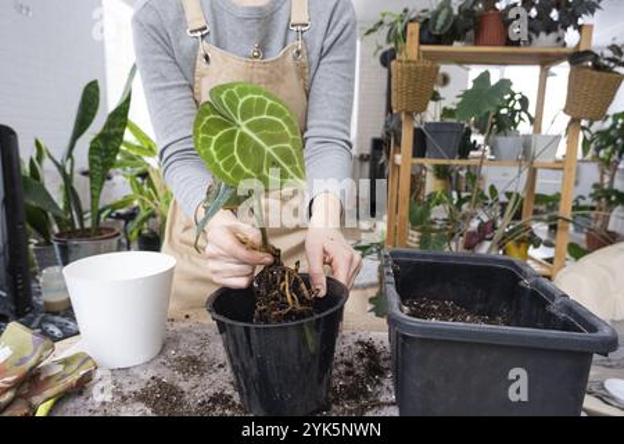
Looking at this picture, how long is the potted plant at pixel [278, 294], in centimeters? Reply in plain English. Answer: Around 35.1 centimeters, longest side.
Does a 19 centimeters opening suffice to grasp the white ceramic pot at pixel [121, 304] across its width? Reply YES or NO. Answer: YES
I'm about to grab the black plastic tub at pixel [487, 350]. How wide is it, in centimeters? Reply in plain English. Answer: About 20.5 centimeters, judging by the image.
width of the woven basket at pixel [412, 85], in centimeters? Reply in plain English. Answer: I'd estimate 17.1 centimeters.
